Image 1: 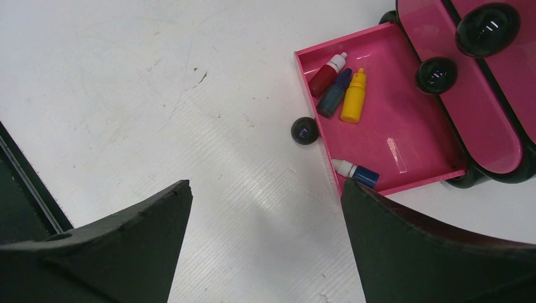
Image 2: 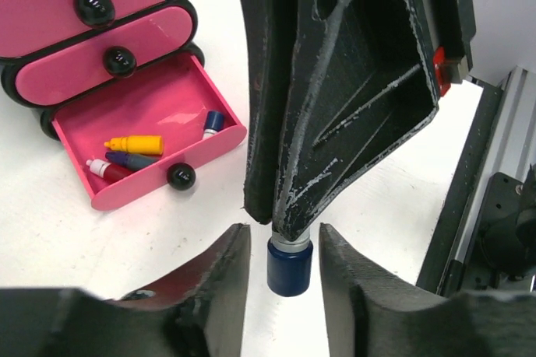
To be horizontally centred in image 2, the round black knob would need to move right.
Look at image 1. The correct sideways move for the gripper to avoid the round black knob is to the left.
